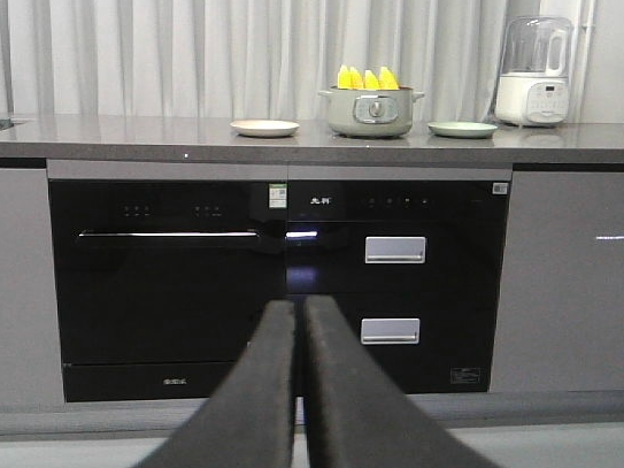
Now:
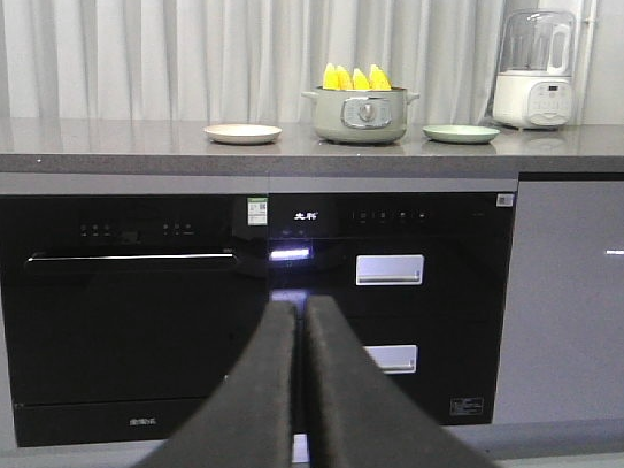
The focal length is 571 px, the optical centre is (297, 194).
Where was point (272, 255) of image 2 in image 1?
[289, 236]
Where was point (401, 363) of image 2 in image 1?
[405, 335]
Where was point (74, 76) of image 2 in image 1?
[112, 76]
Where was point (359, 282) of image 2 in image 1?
[367, 260]
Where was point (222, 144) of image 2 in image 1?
[246, 137]
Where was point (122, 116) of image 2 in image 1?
[155, 112]
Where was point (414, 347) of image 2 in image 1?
[417, 320]
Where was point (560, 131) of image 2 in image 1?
[558, 128]
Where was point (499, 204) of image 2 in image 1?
[494, 191]
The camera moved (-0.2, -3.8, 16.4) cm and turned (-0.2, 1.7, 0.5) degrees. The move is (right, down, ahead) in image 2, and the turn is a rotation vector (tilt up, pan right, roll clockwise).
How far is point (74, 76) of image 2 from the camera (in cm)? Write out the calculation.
Match in image 1: (112, 76)
Lens distortion: small
Corrected for the turn = (112, 76) rotated by (0.2, -1.7, -0.5) degrees = (92, 74)
Disparity in x = 92 - 74 = 18 px
Pixels from centre = 92 - 297 = -205 px
Depth = (focal length * move right - pixels from centre * move ahead) / disparity = (571 * (-0.2) - (-205) * 16.4) / 18 = (-114.2 - (-3362)) / 18 = 3247.8 / 18 = 180.4 cm
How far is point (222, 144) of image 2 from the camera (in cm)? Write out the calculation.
Match in image 1: (246, 137)
Lens distortion: small
Corrected for the turn = (246, 137) rotated by (0.2, -1.7, -0.5) degrees = (228, 135)
Disparity in y = 135 - 144 = -9 px, too small to triangulate
Depth: about 136.7 cm
